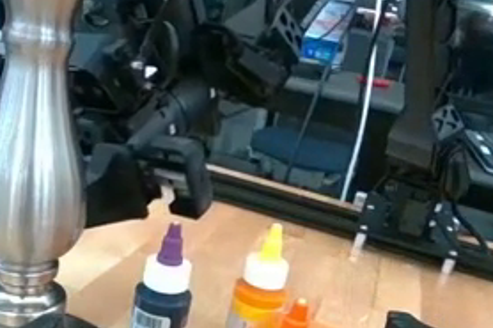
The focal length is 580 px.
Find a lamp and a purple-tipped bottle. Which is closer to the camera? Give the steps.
Lamp: pixel (31, 112), depth: about 27.2 cm
Purple-tipped bottle: pixel (165, 316), depth: about 34.1 cm
Comparison: 27.2 < 34.1
Closer: lamp
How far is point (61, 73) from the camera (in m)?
0.274
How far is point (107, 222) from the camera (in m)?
0.384
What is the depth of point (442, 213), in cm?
71.7
